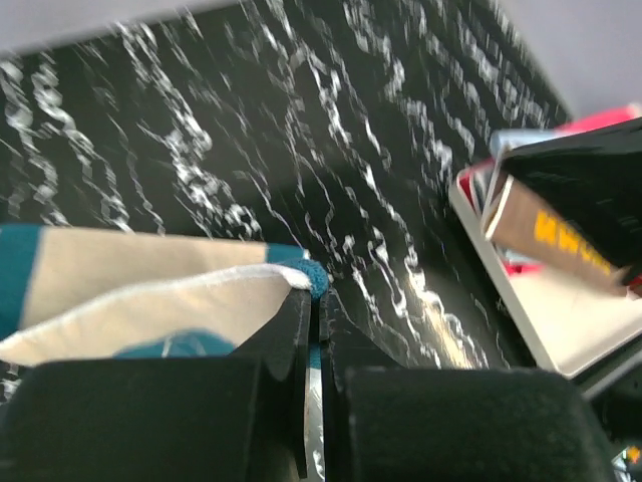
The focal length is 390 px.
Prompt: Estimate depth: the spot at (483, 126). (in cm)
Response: 61.2 centimetres

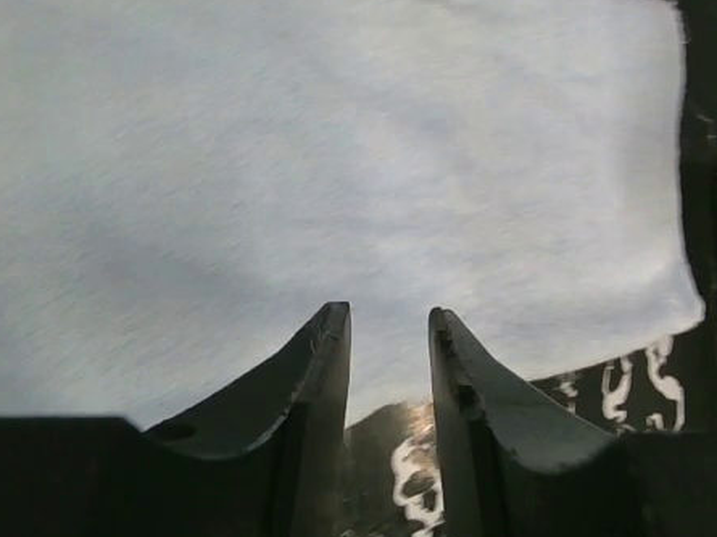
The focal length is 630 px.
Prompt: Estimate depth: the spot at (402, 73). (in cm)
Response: 26.5 centimetres

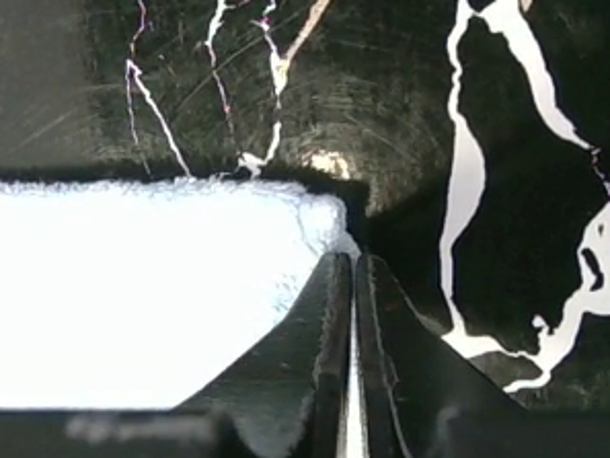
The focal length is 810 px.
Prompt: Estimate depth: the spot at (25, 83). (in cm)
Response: 17.2 centimetres

